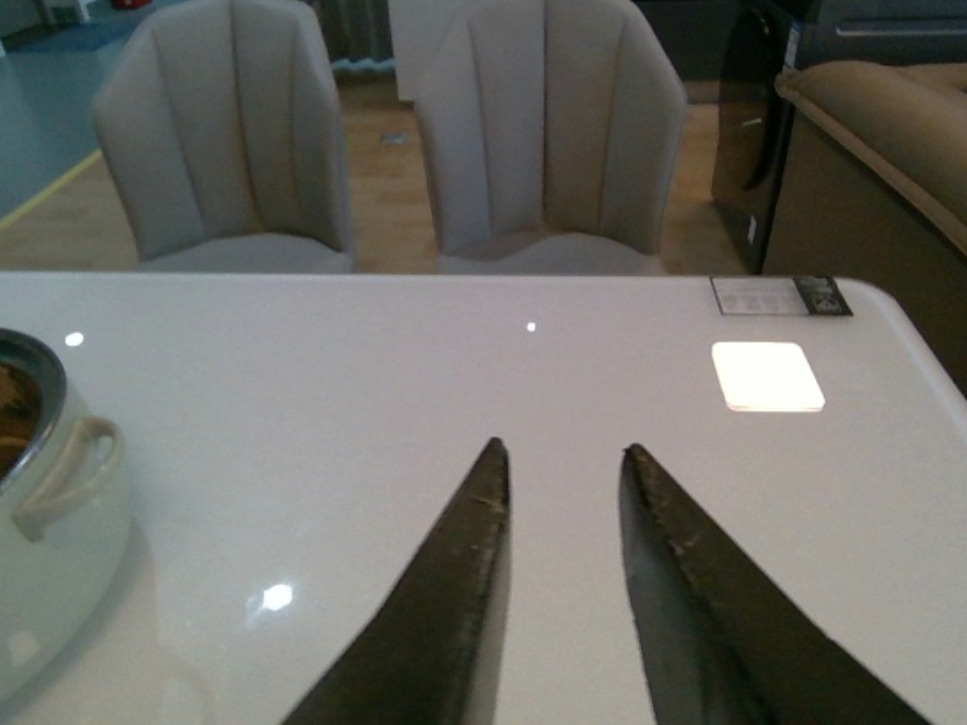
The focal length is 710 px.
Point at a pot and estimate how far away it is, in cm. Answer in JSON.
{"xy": [18, 566], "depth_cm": 36.9}
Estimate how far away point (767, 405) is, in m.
0.631
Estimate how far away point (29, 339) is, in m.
0.457
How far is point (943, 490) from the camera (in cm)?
54.8
